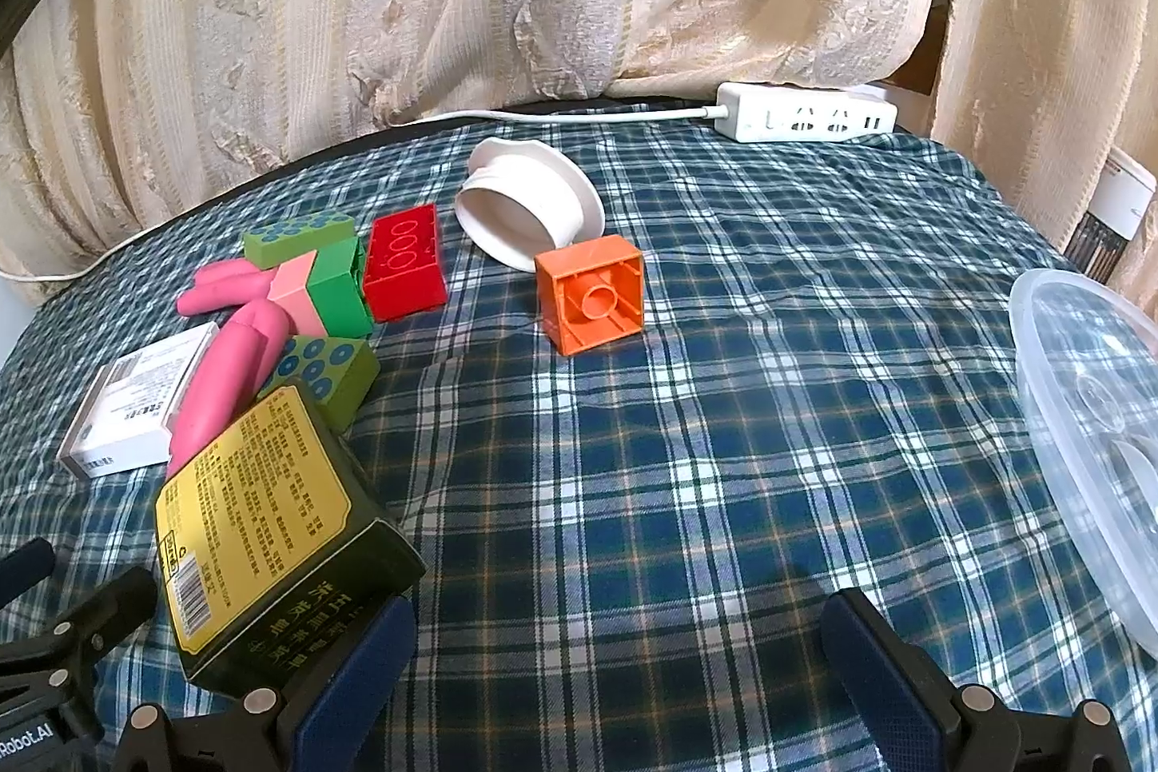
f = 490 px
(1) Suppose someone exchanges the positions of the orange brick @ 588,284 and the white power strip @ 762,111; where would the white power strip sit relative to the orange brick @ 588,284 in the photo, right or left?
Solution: Left
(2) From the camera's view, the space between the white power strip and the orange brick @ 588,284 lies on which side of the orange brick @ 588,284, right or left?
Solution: Right
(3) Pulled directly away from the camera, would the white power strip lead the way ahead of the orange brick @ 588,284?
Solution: Yes
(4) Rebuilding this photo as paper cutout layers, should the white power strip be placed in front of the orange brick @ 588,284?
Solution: No
